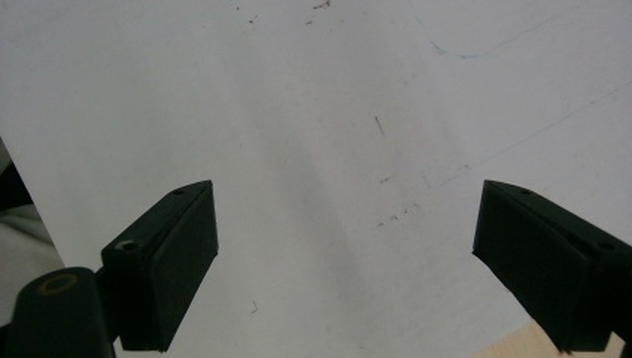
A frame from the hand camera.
From where this photo was taken, how far away is the bare white sheet at pixel <321, 112>? In cm, please. Answer: 22.9 cm
Let me know the depth of the surface at <589, 148>. In cm, please. Answer: 24.2 cm
Is the surface at <124, 87> more in the foreground than the surface at <167, 258>? Write 1 for yes and 0 for no. Answer: 0
What distance is the surface at <266, 145> from the camera at? In cm, please. Answer: 22.6 cm
Need depth of the surface at <455, 48> from the camera. In cm, please. Answer: 23.7 cm
How far into the scene is the surface at <269, 321>, counting from the camera? In cm, please. Answer: 22.3 cm
